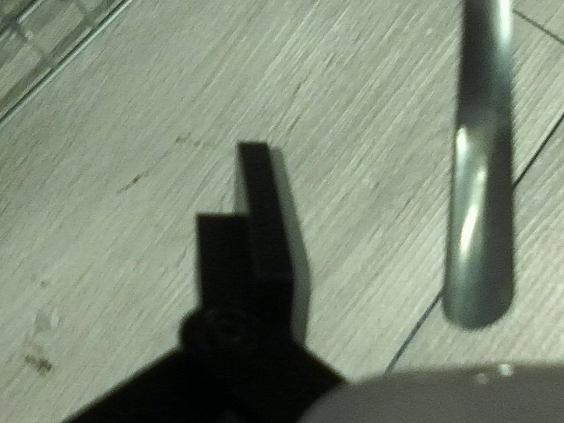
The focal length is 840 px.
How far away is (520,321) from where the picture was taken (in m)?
0.403

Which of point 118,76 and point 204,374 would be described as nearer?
point 204,374

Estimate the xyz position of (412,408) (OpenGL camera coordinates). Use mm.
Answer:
(12, -18, -80)

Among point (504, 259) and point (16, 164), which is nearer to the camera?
point (504, 259)

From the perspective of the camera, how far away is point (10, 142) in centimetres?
39.5

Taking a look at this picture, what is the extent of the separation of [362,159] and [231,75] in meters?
0.074

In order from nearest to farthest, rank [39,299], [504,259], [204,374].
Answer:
[204,374] → [504,259] → [39,299]

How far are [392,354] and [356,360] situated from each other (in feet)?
0.054

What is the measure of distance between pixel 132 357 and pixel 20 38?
16.5 cm

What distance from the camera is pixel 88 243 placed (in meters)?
0.393

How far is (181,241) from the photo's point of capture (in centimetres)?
39.6

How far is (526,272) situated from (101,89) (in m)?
0.217

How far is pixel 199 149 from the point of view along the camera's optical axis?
40.0cm

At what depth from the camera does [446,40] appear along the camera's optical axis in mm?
413

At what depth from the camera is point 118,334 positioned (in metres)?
0.390

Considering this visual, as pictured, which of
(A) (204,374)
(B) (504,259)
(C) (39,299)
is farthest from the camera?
(C) (39,299)

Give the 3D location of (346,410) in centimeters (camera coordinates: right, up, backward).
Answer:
(0.6, -1.9, -8.1)

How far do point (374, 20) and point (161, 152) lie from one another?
0.121 m

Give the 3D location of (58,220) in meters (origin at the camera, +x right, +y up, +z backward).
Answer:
(-0.107, -0.004, -0.393)

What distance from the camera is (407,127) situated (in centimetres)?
40.8

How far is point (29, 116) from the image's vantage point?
1.300 ft

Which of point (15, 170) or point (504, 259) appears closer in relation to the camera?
point (504, 259)
